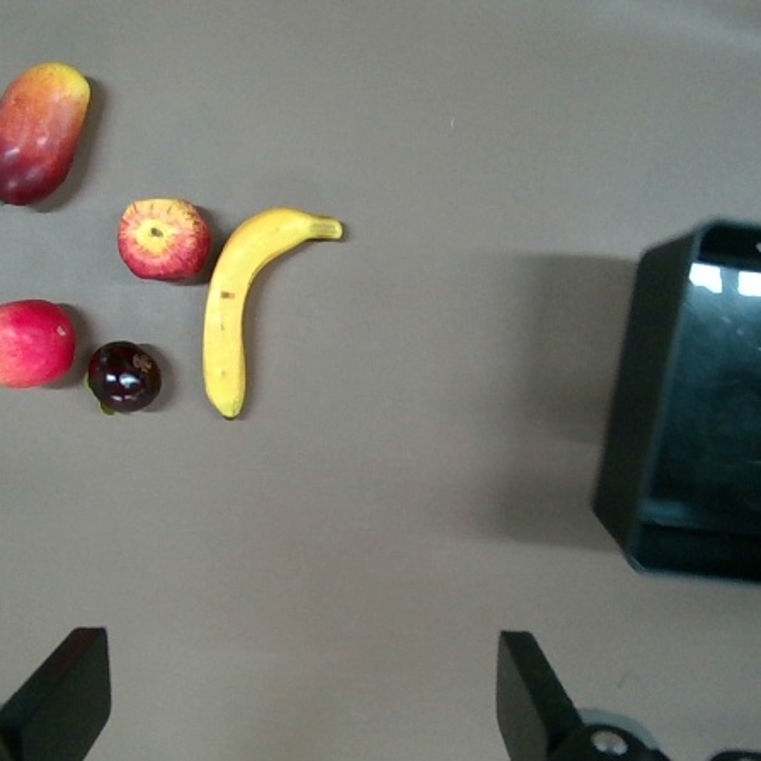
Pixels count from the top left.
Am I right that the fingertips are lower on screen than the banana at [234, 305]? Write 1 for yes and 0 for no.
1.
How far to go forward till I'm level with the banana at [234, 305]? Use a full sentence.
The fingertips would draw level with the banana at [234, 305] after a forward move of 392 mm.
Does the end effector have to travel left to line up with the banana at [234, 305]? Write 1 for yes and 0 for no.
1
